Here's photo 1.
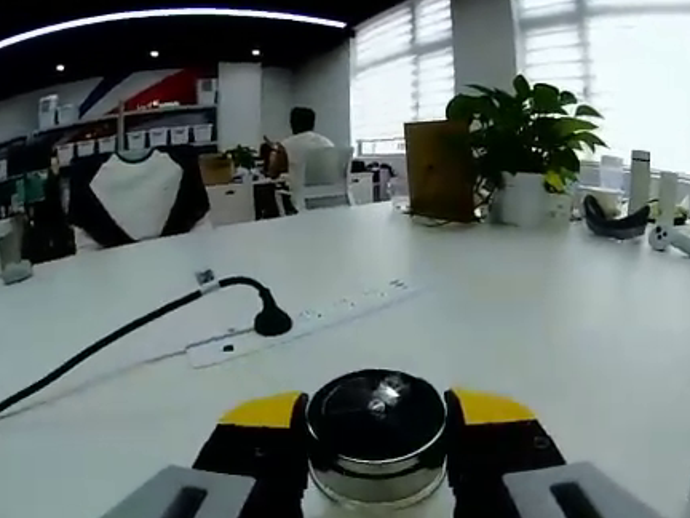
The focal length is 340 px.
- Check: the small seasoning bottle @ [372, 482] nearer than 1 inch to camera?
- no
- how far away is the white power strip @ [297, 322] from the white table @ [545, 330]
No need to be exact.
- 10 inches
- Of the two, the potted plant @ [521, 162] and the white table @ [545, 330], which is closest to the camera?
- the white table
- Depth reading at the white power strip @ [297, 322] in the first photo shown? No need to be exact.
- 13 inches
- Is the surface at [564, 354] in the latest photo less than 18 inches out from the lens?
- yes
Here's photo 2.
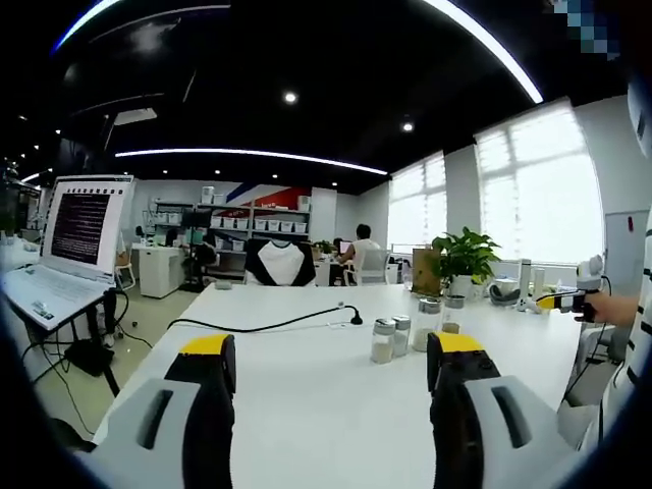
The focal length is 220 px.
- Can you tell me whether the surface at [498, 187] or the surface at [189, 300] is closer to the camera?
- the surface at [498, 187]
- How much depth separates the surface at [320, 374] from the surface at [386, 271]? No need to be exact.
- 108 inches
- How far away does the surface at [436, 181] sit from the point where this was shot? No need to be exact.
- 125 inches
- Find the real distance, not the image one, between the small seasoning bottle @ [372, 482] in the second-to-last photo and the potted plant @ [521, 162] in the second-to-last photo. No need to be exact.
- 30 inches
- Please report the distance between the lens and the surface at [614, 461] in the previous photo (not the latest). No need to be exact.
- 5 inches
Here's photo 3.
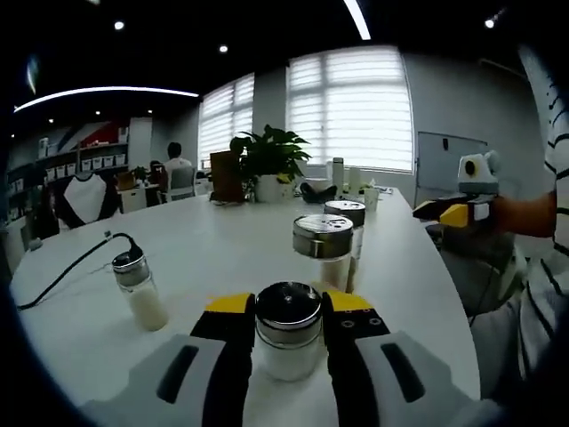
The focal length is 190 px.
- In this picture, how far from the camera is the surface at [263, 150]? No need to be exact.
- 32 inches
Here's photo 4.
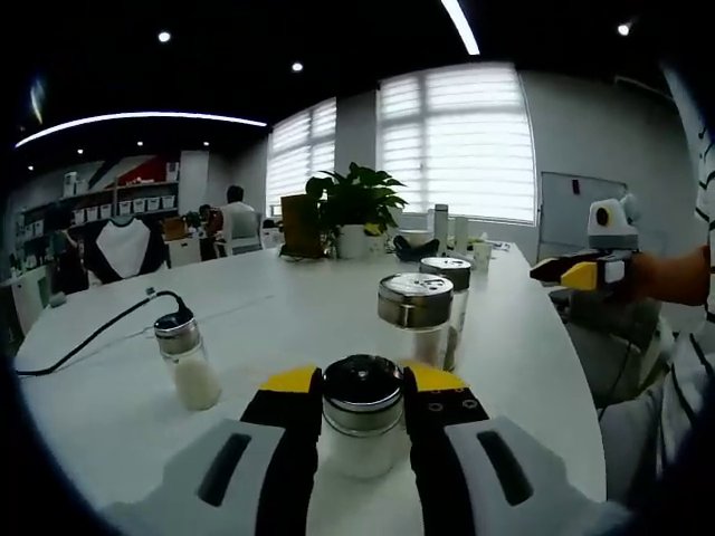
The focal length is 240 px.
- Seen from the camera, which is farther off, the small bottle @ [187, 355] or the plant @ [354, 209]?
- the plant
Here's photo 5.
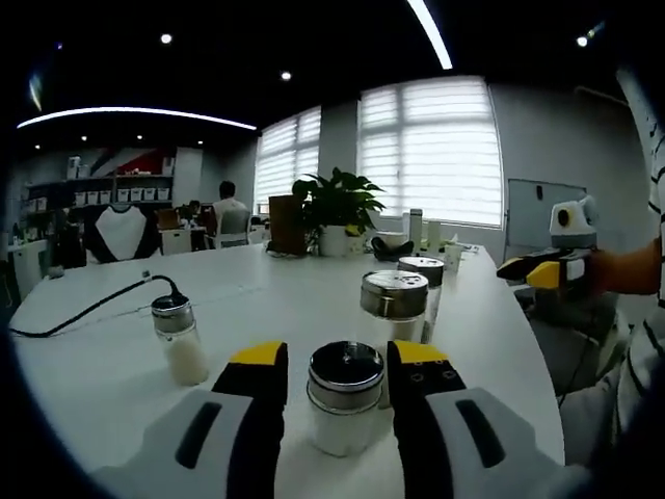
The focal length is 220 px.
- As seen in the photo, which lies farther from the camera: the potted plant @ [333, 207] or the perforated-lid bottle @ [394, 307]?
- the potted plant
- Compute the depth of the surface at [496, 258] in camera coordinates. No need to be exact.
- 69 inches
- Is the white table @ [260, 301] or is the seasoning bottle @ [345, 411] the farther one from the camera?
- the white table
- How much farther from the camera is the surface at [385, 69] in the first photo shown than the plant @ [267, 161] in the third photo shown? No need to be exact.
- 98 inches
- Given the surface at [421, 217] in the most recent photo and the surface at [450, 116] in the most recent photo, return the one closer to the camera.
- the surface at [421, 217] in the most recent photo
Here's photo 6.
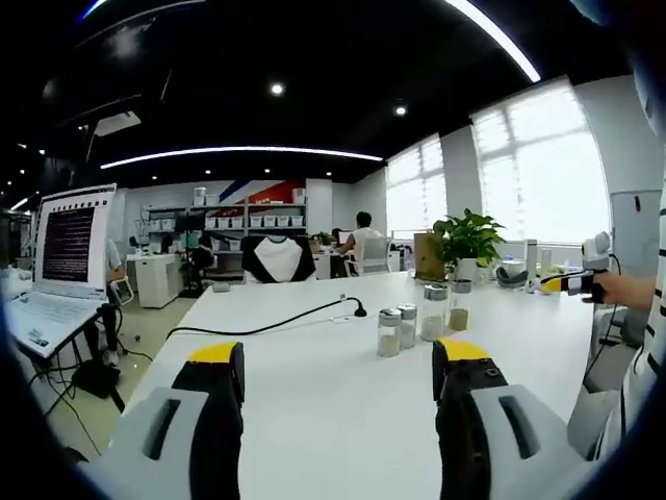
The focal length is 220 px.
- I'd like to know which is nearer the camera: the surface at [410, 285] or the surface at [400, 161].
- the surface at [410, 285]
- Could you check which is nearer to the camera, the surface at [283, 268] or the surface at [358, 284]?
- the surface at [358, 284]
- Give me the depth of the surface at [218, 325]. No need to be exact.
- 20 inches
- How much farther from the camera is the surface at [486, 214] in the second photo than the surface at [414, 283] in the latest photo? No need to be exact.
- 47 inches
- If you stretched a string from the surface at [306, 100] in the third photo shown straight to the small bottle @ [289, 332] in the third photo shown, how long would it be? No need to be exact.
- 108 inches
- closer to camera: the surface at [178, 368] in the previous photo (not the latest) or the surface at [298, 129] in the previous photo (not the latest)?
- the surface at [178, 368] in the previous photo (not the latest)
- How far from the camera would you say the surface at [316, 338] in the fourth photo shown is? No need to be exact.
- 12 inches
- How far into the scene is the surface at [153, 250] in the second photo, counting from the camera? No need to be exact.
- 90 inches
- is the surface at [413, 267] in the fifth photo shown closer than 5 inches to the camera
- no
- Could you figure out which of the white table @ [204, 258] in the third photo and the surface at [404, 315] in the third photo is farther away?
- the white table @ [204, 258] in the third photo
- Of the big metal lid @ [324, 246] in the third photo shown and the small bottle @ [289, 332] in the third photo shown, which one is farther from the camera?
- the big metal lid
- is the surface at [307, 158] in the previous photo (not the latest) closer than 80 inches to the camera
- no
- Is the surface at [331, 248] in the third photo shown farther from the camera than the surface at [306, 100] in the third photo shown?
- no
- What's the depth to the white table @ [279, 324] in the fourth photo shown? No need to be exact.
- 14 inches
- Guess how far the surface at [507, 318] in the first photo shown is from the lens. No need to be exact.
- 12 inches
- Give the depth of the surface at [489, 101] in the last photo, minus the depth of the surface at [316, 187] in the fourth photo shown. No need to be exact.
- 37 inches
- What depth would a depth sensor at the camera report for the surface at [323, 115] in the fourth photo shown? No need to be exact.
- 115 inches
